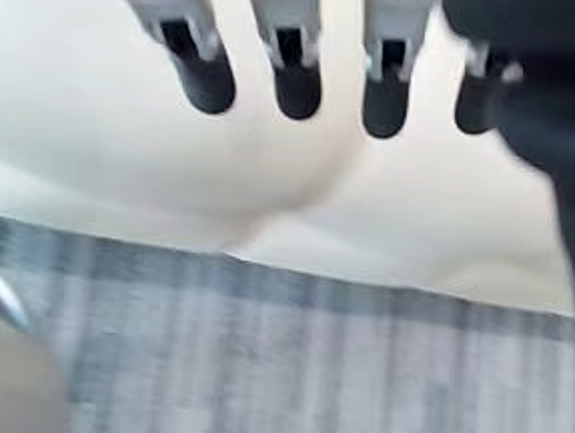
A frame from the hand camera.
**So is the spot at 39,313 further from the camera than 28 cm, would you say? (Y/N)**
Y

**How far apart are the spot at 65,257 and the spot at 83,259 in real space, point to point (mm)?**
16 mm

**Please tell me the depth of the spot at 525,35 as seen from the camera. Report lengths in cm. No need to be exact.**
7 cm

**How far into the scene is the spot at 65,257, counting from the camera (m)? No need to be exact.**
0.64 m

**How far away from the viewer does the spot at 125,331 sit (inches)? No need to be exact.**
25 in

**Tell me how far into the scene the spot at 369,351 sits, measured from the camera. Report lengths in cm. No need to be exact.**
71 cm

